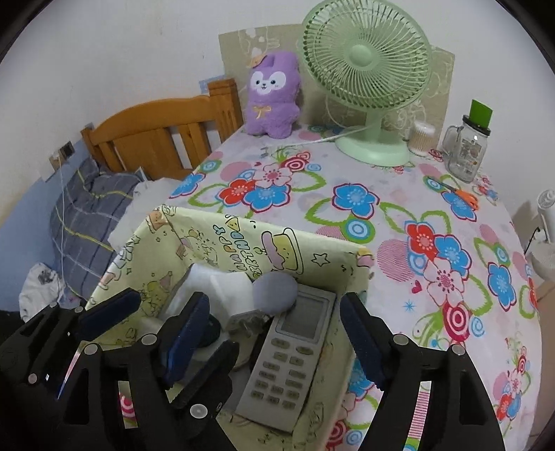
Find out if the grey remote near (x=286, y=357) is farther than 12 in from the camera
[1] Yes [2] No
[2] No
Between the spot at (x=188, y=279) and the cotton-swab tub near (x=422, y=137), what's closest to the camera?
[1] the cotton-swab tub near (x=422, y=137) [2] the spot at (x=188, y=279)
[2] the spot at (x=188, y=279)
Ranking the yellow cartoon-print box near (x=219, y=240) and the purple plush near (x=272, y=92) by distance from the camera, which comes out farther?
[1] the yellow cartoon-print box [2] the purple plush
[2] the purple plush
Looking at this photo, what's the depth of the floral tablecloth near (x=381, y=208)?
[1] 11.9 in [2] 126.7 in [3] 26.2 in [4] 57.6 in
[1] 11.9 in
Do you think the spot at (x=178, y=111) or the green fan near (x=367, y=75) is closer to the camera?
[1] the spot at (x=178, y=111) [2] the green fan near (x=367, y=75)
[2] the green fan near (x=367, y=75)
